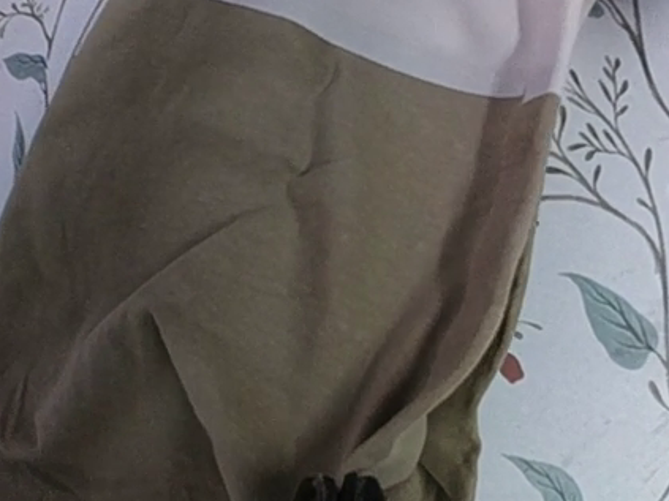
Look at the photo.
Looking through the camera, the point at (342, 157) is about 0.138 m away.
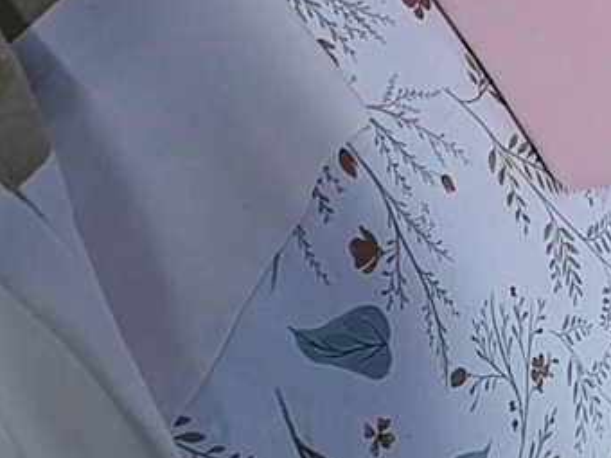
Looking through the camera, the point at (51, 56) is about 0.111 m away.
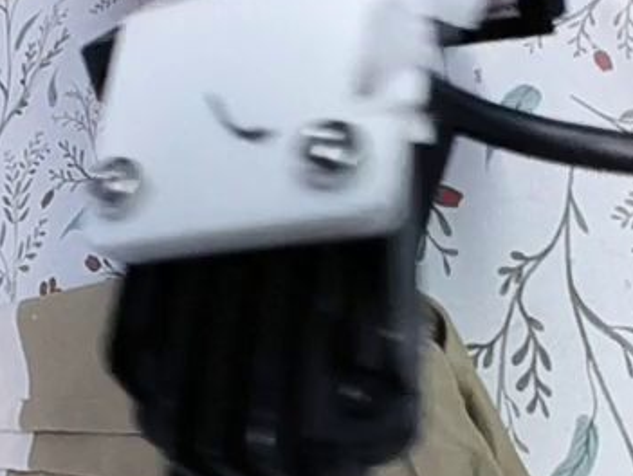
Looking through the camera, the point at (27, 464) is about 0.235 m away.
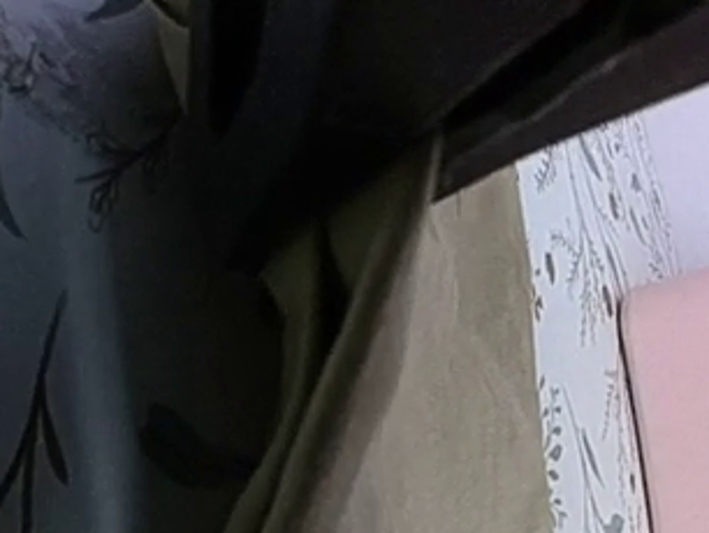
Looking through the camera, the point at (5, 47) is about 0.103 m away.
